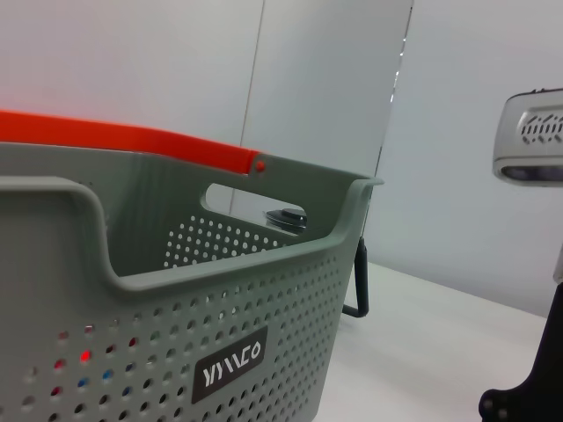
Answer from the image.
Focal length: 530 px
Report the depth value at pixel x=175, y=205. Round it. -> about 51 centimetres
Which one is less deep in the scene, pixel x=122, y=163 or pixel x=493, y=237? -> pixel x=122, y=163
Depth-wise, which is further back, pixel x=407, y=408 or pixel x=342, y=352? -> pixel x=342, y=352
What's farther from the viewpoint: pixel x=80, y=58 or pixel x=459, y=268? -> pixel x=459, y=268
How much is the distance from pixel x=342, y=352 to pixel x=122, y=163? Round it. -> about 29 centimetres
